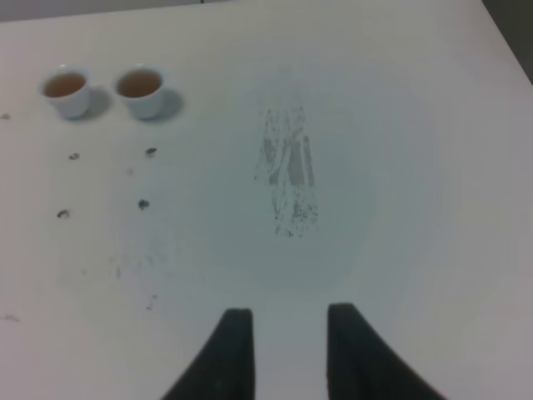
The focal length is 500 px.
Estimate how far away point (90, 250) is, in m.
0.43
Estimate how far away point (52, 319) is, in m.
0.39
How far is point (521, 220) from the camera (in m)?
0.43
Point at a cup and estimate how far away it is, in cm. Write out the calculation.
Location: (65, 89)
Edge pixels: (53, 105), (88, 75)
Size in the image = √((88 − 53)² + (105 − 75)²) = 46 px
Physical size ≈ 4.7 cm
Depth = focal length × physical size / size in the image = 500 × 4.7 / 46 = 51.1 cm
